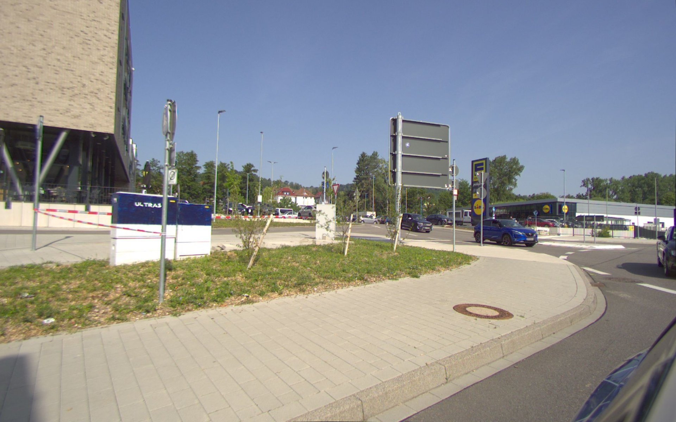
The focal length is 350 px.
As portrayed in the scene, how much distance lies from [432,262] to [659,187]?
5200 centimetres

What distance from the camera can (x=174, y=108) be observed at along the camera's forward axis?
485cm

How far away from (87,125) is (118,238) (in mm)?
17945

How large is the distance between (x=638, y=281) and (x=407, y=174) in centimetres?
890

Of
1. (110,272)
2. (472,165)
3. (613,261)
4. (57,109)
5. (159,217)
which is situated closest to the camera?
(110,272)

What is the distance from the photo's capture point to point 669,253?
951 centimetres

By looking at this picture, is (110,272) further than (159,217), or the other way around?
(159,217)

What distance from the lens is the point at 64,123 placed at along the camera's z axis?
65.2ft

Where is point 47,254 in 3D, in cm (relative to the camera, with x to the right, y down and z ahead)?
(-575, 92, 701)

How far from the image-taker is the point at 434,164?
1608 cm

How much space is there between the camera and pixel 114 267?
6397 mm

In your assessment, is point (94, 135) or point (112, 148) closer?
point (94, 135)

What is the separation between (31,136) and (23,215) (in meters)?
9.30

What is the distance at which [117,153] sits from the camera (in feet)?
89.6

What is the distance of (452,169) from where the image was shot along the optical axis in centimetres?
1250

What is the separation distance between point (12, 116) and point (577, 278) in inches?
1025

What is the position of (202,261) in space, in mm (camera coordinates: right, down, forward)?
(-2751, 1108, 7370)

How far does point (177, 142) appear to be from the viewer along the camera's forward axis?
14.9ft

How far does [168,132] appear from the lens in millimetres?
4835

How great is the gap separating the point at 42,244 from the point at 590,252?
69.1 feet

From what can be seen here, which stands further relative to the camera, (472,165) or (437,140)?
(472,165)

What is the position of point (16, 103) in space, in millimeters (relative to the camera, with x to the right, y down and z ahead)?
(-17136, -5386, 18893)

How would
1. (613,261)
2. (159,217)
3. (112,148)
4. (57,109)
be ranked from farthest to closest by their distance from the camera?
1. (112,148)
2. (57,109)
3. (613,261)
4. (159,217)
